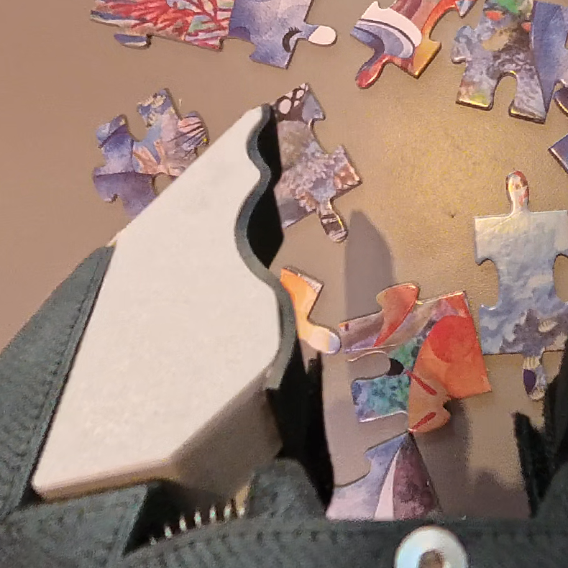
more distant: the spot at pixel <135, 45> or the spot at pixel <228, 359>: spot at pixel <135, 45>
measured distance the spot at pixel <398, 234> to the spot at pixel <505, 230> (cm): 3.8
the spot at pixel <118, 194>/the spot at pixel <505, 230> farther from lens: spot at pixel <118, 194>
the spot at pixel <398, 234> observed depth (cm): 20.7
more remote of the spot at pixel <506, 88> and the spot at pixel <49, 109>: spot at pixel <49, 109>
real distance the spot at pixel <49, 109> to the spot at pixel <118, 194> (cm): 5.1
